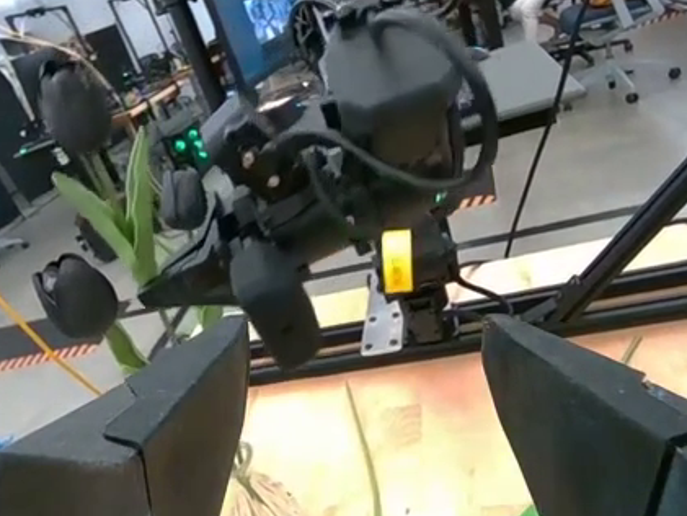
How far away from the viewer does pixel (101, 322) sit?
Somewhere near 28.1 centimetres.
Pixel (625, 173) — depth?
About 276.6 centimetres.
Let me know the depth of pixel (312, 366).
Depth: 68.2 centimetres.
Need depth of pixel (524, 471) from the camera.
9.2 centimetres or so.
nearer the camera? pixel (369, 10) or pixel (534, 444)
pixel (534, 444)
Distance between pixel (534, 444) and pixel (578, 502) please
approx 1.2 centimetres
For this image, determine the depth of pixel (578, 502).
Depth: 7.7 centimetres.
